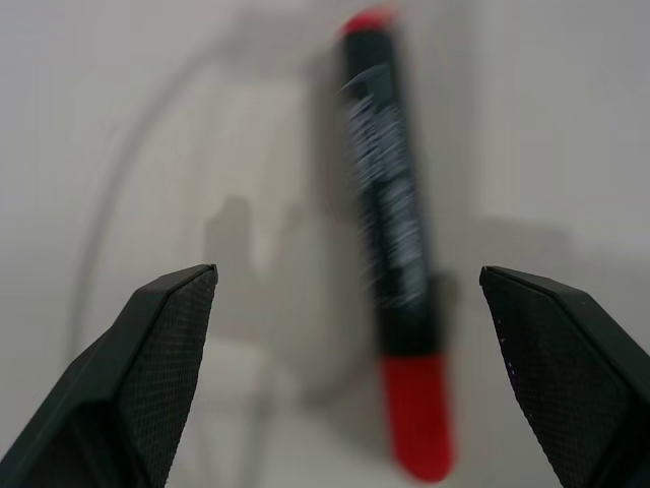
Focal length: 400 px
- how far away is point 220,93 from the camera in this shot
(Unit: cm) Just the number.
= 13.8
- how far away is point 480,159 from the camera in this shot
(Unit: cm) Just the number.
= 11.6
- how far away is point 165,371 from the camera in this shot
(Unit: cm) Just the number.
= 7.2
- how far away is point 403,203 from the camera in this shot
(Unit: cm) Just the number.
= 10.9
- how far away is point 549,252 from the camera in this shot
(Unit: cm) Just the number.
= 11.2
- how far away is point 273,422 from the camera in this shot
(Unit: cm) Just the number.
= 12.7
